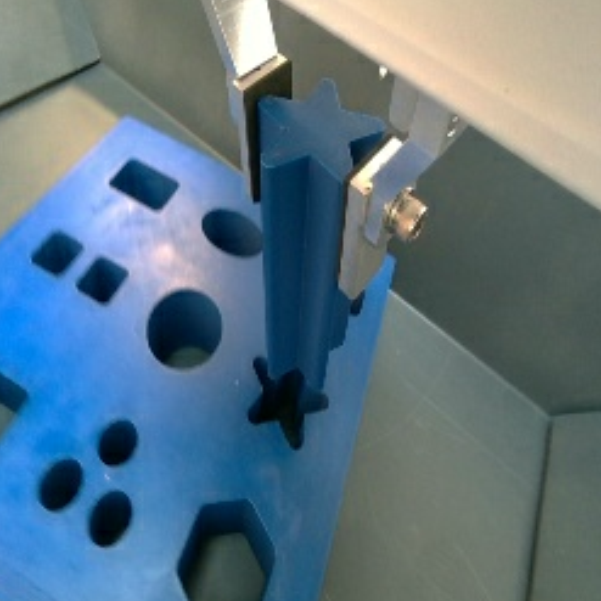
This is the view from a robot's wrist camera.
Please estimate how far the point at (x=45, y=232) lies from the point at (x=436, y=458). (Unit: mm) approx. 283 millimetres
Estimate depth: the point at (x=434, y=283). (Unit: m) approx. 0.314 metres
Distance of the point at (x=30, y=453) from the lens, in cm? approx. 17.3 centimetres
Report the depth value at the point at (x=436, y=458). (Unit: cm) approx. 26.8 centimetres
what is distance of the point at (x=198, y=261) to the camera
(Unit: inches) approx. 9.6 inches
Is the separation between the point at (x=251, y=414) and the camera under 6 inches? no
